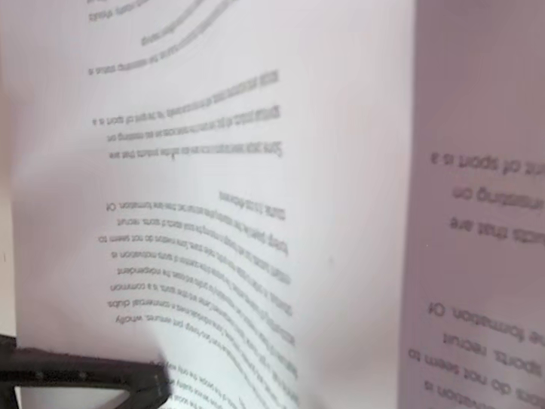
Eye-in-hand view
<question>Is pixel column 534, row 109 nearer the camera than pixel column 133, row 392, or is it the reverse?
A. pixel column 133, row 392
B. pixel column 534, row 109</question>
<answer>B</answer>
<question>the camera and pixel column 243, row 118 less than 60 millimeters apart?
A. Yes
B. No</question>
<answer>B</answer>
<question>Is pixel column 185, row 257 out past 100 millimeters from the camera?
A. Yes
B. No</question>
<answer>A</answer>
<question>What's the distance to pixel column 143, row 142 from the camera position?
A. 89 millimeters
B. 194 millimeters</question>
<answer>B</answer>
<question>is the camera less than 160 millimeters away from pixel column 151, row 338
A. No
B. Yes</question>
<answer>A</answer>
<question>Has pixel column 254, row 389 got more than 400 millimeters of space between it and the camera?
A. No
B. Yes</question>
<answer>A</answer>
